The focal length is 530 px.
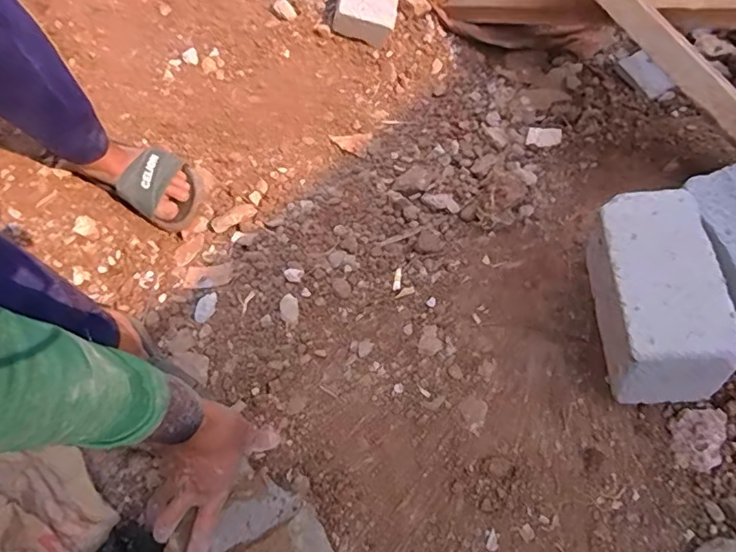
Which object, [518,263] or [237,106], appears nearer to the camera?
[518,263]

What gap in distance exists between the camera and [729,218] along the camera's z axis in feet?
1.783

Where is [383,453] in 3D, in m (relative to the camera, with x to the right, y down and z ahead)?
(0.020, 0.220, 0.657)

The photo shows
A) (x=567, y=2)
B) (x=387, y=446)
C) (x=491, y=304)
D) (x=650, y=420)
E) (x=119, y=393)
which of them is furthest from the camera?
(x=567, y=2)

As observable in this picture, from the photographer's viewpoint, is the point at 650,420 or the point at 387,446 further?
the point at 387,446

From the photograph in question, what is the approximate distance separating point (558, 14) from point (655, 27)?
264mm

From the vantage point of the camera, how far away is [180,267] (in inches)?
34.48

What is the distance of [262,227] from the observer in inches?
34.57

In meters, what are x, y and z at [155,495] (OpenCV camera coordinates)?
(-0.269, 0.278, 0.690)

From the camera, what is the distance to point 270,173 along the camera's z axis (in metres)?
0.907

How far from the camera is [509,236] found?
2.635ft

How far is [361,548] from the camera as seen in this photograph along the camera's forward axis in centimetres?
60.8

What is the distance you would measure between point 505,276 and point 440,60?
1.579 ft

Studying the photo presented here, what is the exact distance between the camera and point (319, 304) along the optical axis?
2.656 feet

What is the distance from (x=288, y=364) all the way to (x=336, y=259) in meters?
0.180

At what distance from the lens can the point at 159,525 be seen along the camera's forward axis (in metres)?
0.539

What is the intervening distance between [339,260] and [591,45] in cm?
65.8

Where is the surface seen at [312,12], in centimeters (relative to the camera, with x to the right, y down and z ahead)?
(-10.3, -49.5, 99.3)

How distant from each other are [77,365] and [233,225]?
0.540 meters

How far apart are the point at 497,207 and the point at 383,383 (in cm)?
31.8

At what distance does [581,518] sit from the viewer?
54.8 centimetres

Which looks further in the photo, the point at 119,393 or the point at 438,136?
the point at 438,136

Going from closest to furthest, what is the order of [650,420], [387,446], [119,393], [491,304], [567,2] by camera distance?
1. [119,393]
2. [650,420]
3. [387,446]
4. [491,304]
5. [567,2]
